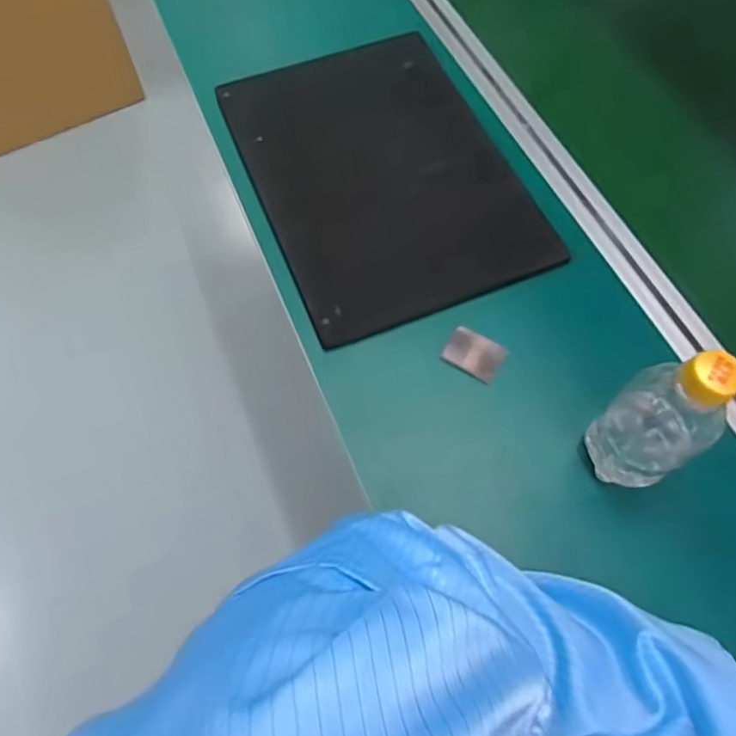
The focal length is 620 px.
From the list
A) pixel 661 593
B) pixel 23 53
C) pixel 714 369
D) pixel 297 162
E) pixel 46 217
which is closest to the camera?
pixel 714 369

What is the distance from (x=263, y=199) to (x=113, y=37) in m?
1.326

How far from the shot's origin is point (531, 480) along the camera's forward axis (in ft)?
1.671

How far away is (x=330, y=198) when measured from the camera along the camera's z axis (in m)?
0.558

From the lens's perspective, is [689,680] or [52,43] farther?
[52,43]

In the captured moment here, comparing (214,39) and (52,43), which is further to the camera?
(52,43)

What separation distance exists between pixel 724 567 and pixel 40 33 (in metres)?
1.791

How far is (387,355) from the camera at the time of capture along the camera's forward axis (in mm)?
539

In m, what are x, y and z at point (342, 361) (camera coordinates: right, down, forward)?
(-0.022, -0.007, 0.535)

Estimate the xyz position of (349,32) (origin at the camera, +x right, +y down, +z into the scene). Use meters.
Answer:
(-0.022, -0.408, 0.720)

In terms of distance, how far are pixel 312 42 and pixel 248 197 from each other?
0.809ft

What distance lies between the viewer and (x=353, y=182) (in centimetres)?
55.2

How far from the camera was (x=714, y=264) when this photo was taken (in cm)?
71.7

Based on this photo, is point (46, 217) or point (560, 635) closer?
point (560, 635)

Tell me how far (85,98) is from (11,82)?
17.7 cm

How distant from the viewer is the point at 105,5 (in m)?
1.495

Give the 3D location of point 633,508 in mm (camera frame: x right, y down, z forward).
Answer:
(206, 107, 489)

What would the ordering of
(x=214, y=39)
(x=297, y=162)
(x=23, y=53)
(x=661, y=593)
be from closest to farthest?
1. (x=661, y=593)
2. (x=297, y=162)
3. (x=214, y=39)
4. (x=23, y=53)

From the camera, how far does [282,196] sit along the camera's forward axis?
0.576 meters

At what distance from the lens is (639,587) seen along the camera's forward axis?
465mm

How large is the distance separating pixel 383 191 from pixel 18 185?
59.67 inches

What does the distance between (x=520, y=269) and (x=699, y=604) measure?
0.980ft

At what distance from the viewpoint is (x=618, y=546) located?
480 mm
